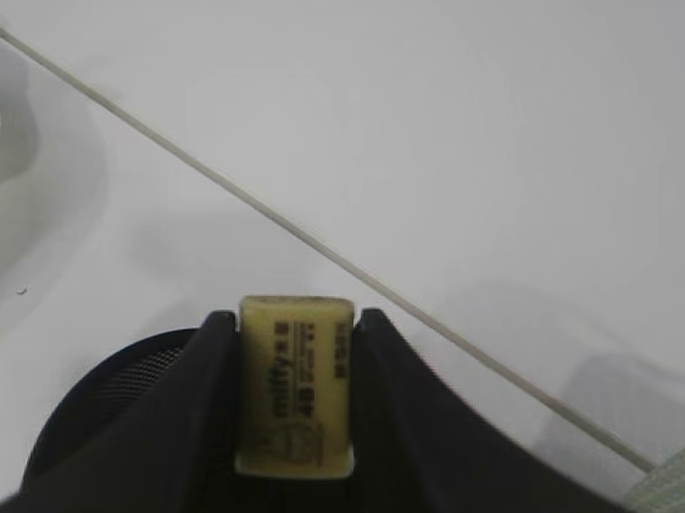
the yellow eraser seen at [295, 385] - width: 0.020 meters
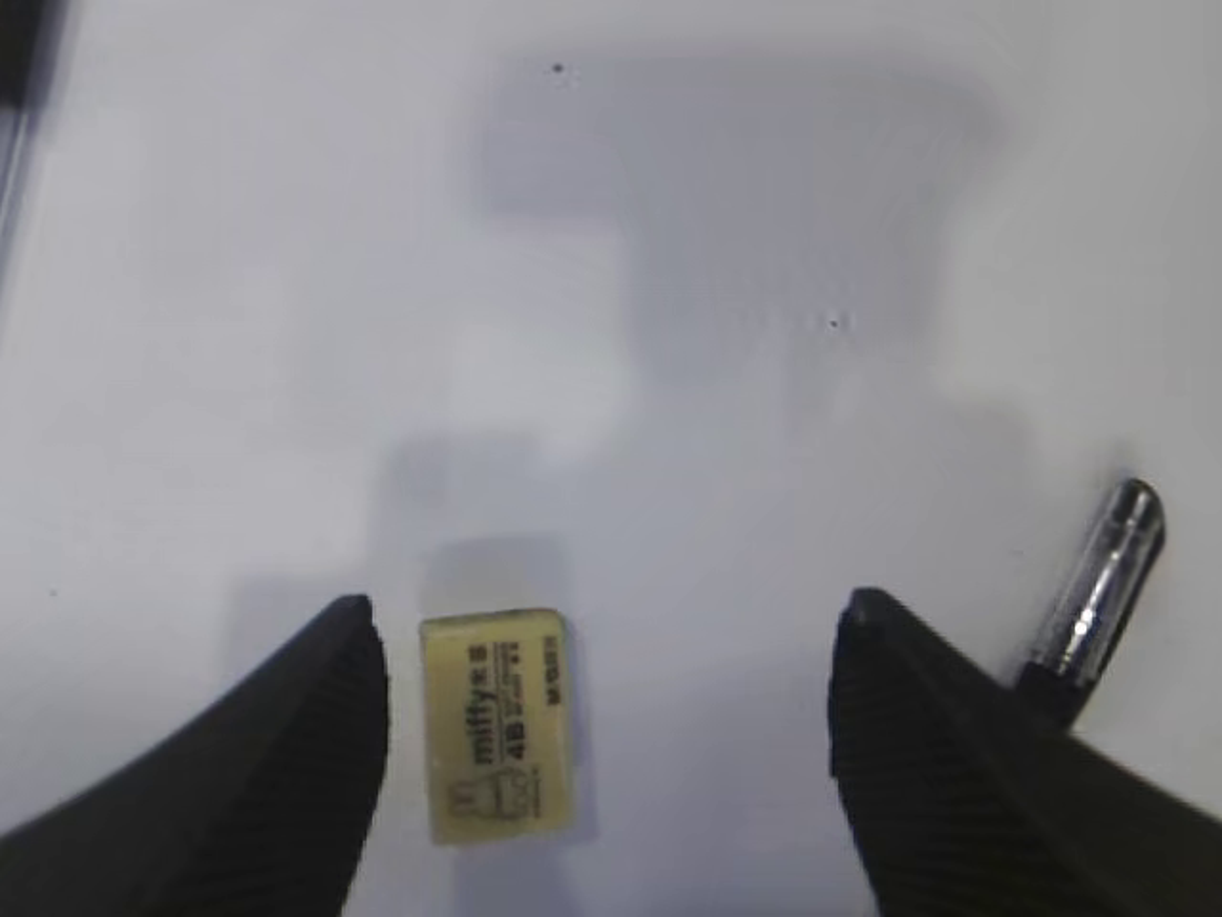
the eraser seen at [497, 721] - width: 0.022 meters
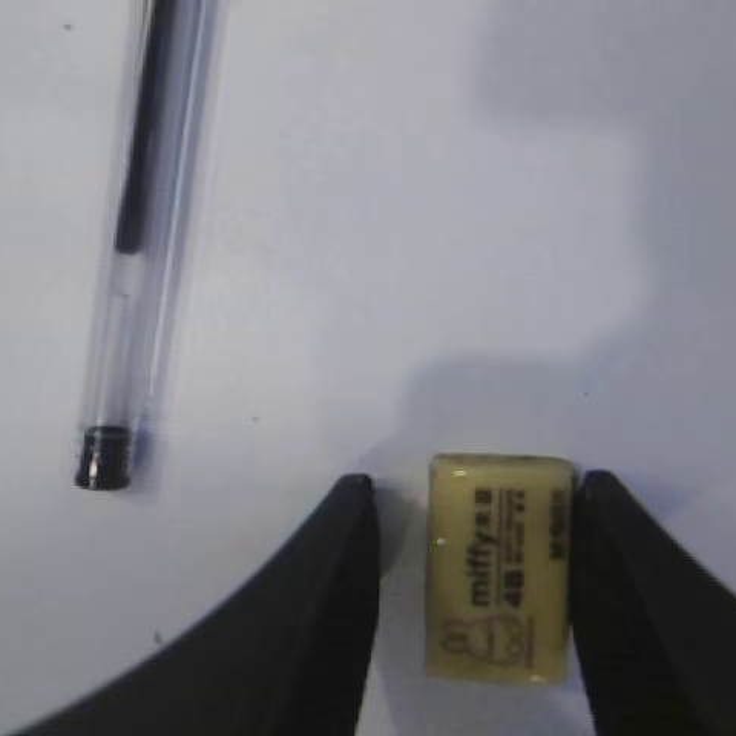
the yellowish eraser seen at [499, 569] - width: 0.021 meters
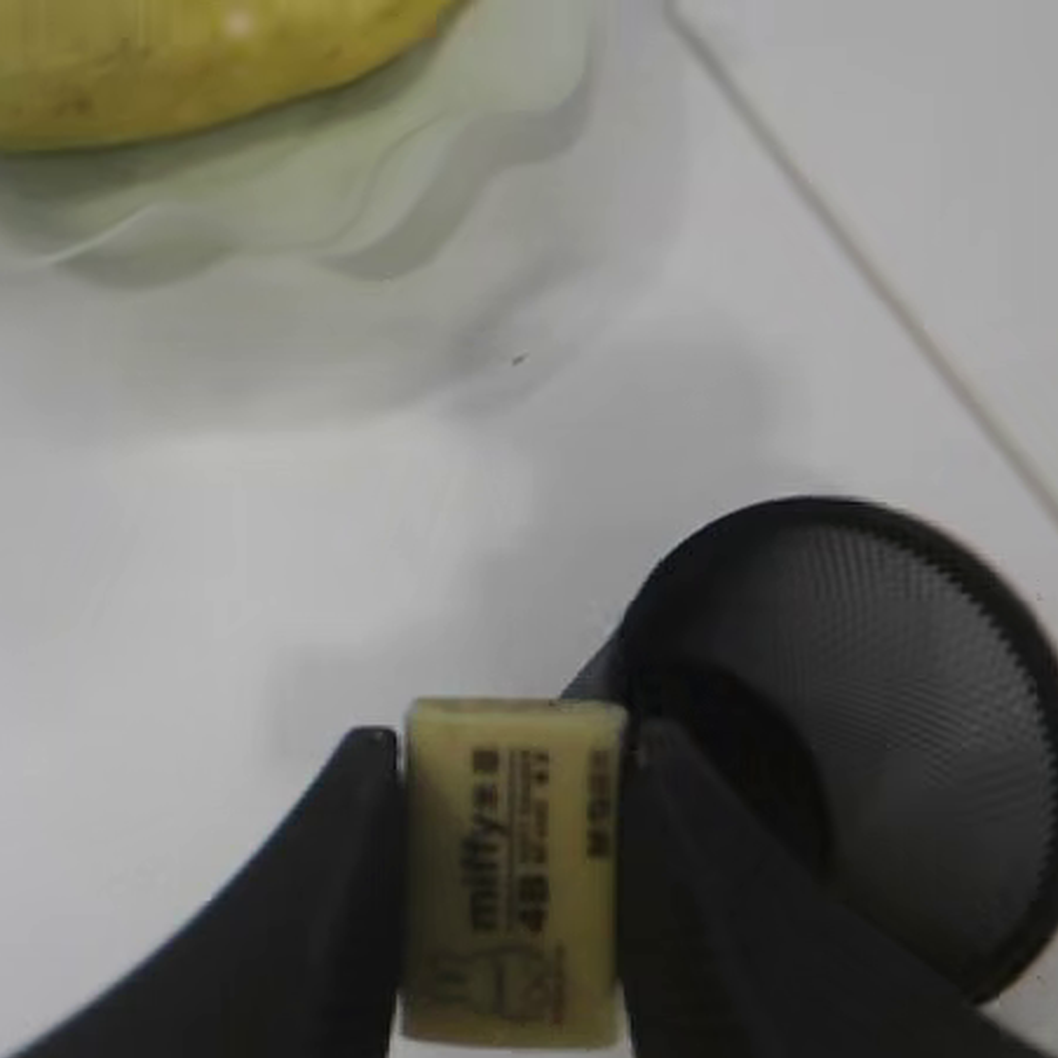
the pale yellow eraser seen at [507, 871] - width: 0.020 meters
